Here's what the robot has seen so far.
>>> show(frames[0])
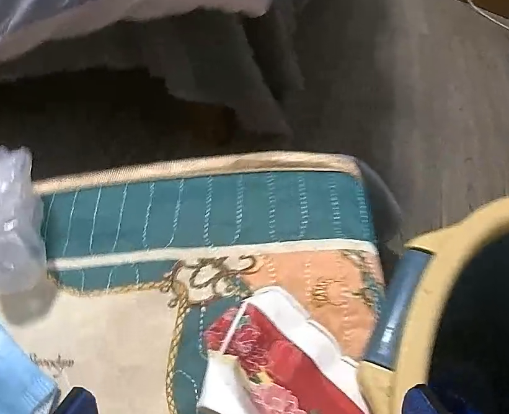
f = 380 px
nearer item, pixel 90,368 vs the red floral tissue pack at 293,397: The red floral tissue pack at 293,397
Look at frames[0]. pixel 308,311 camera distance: 19.0 centimeters
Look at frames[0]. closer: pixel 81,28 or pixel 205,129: Pixel 81,28
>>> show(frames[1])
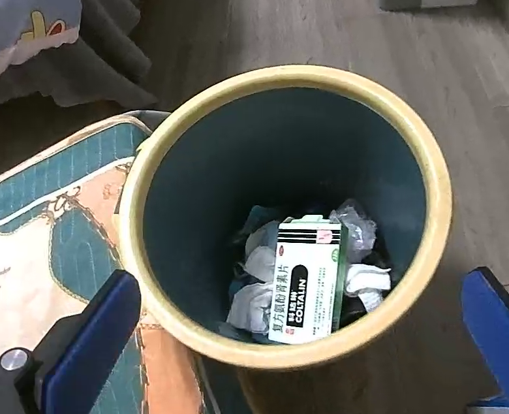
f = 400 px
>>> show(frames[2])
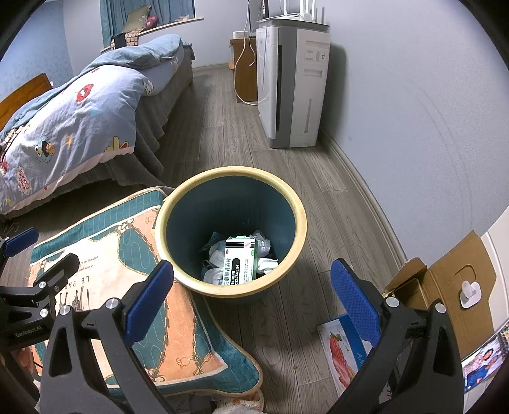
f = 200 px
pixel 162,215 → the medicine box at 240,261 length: 19.2 centimeters
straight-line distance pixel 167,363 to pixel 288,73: 89.0 centimeters
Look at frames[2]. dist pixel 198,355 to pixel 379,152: 69.9 centimeters
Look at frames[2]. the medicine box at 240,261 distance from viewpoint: 41.5 centimeters
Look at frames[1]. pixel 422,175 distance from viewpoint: 28.7 centimeters
